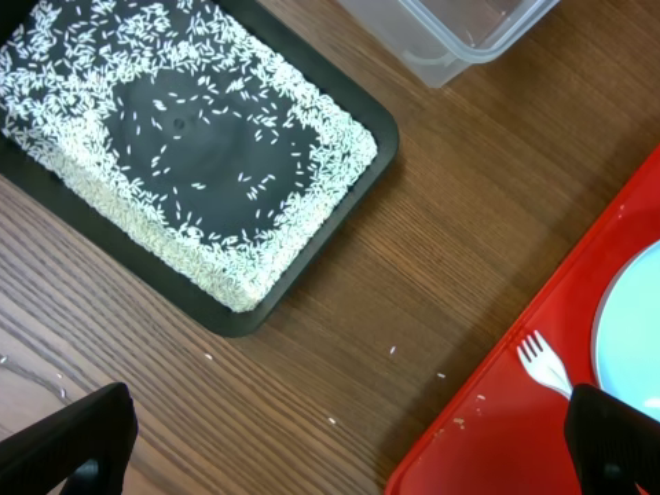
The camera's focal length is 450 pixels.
- In your own frame, how far and which ways do you need to move to touch the red tray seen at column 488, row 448?
a) left 10.8 cm; down 22.9 cm; forward 17.8 cm
b) left 10.8 cm; up 22.9 cm; forward 17.8 cm
c) right 10.8 cm; down 22.9 cm; forward 17.8 cm
d) right 10.8 cm; up 22.9 cm; forward 17.8 cm
- c)
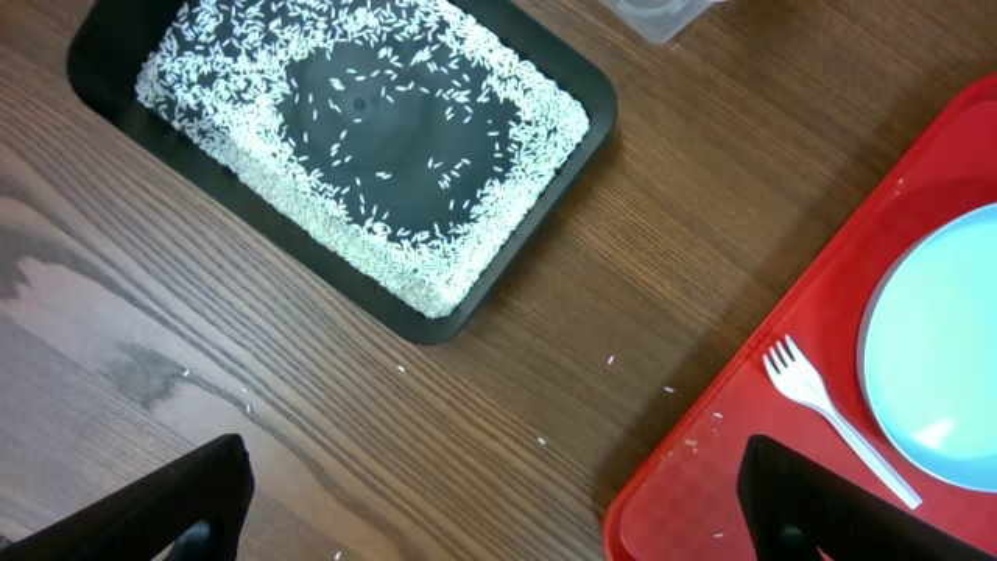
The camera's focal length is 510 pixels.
- In your own frame, how far and which ways do you need to move to touch the red tray seen at column 673, row 519?
a) right 12.1 cm; up 22.7 cm; forward 16.8 cm
b) right 12.1 cm; down 22.7 cm; forward 16.8 cm
c) left 12.1 cm; down 22.7 cm; forward 16.8 cm
d) left 12.1 cm; up 22.7 cm; forward 16.8 cm
- b)
